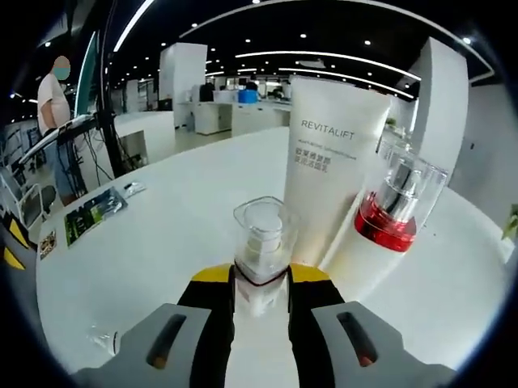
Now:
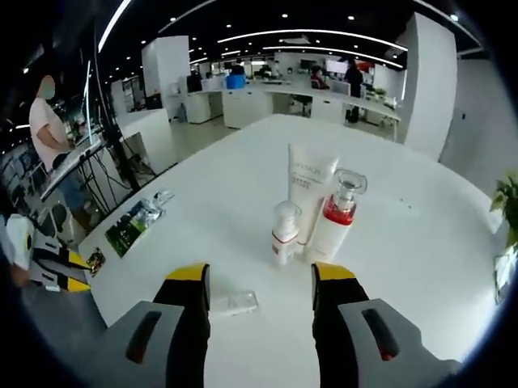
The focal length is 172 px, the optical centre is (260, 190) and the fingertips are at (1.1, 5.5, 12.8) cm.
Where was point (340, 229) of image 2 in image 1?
[384, 258]
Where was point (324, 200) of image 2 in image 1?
[356, 199]
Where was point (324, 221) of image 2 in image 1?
[354, 241]
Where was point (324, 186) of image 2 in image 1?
[360, 165]
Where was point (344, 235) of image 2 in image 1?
[389, 269]
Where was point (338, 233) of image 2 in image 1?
[379, 264]
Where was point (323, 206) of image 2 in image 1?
[354, 210]
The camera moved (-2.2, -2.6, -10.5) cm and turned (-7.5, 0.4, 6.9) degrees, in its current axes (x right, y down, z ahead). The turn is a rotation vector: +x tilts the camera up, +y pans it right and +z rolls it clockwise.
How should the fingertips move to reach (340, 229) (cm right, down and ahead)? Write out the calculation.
Same point in image 1: (384, 258)
Lens distortion: too large to triangulate
Estimated depth ≈ 17.7 cm
Right of the camera ≈ 9.2 cm
Down from the camera ≈ 4.5 cm
Offset = (right, down, depth) - fingertips = (9.2, 4.5, 17.7) - (1.1, 5.5, 12.8) = (8.1, -1.0, 4.9) cm
If I closed now, would that point be between the fingertips? no
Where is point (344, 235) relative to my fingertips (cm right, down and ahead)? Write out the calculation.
Same point in image 1: (389, 269)
Lens distortion: too large to triangulate
Estimated depth ≈ 18.3 cm
Right of the camera ≈ 10.1 cm
Down from the camera ≈ 5.4 cm
Offset = (right, down, depth) - fingertips = (10.1, 5.4, 18.3) - (1.1, 5.5, 12.8) = (9.0, -0.1, 5.5) cm
If I closed now, would that point be between the fingertips? no
